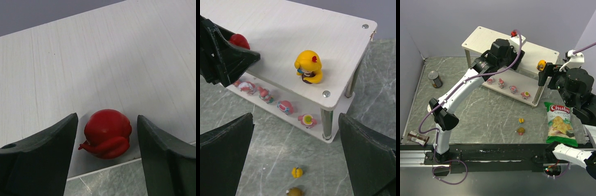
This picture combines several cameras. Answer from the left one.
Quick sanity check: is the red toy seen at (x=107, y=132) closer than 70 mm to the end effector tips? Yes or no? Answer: yes
